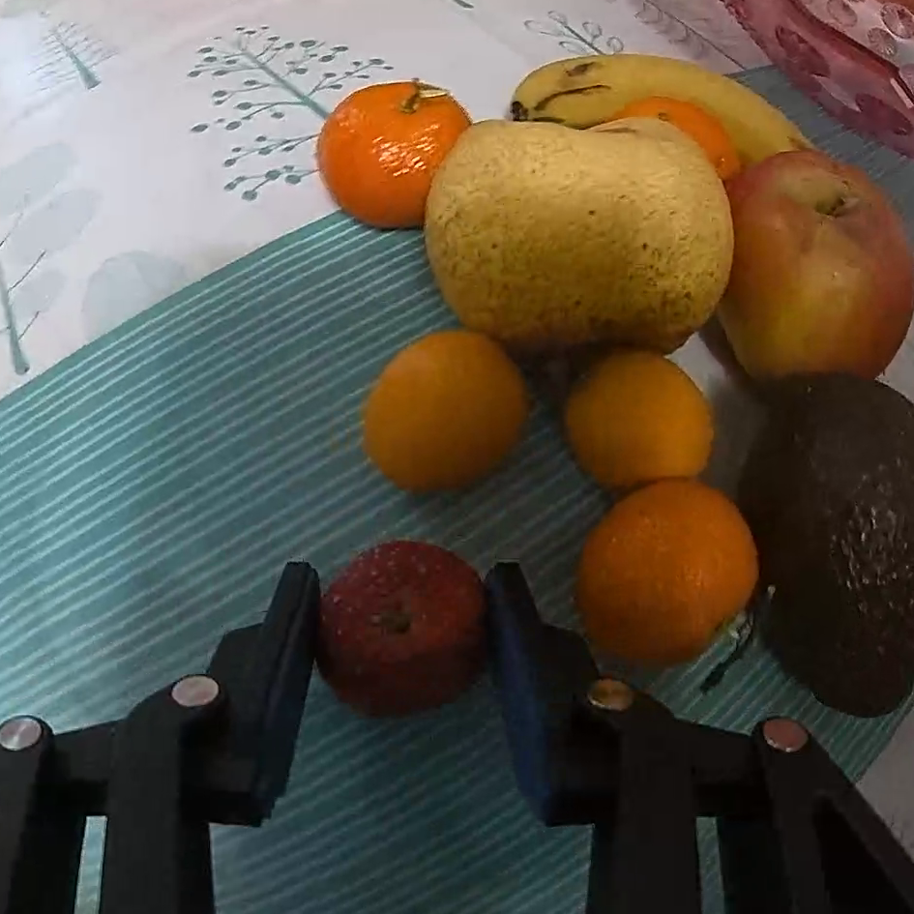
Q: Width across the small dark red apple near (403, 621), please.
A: approximately 3.0 cm
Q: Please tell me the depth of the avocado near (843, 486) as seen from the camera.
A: approximately 8.9 cm
